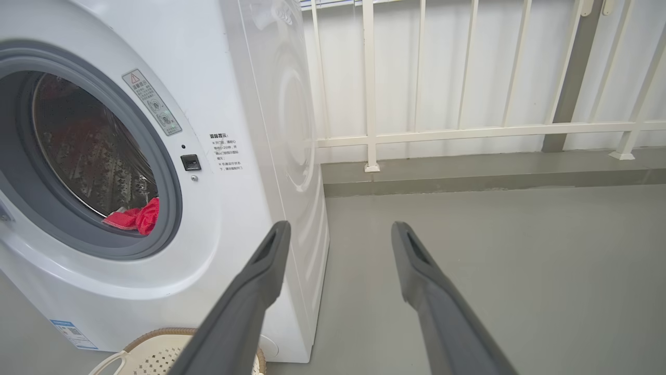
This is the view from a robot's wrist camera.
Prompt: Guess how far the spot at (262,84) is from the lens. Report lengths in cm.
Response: 33.7 cm

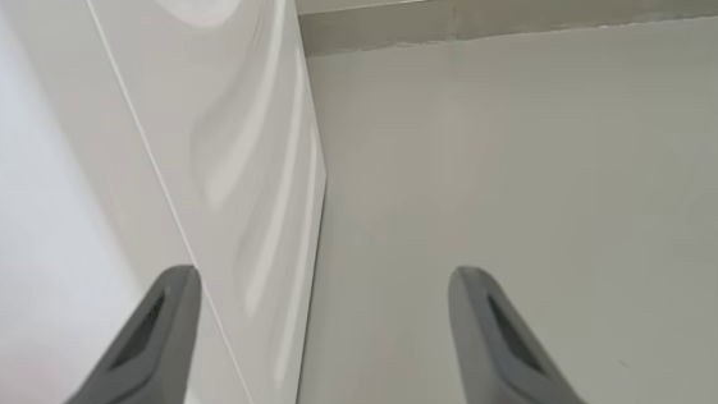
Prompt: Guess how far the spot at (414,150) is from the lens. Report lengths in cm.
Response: 85.0 cm

